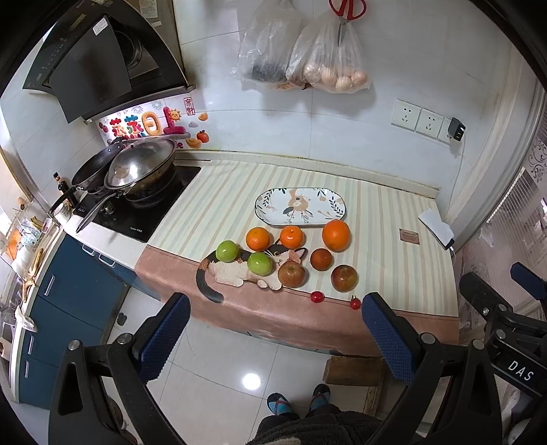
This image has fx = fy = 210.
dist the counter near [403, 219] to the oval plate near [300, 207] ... 36 centimetres
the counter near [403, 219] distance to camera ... 62 centimetres
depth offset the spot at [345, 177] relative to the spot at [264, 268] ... 25 centimetres
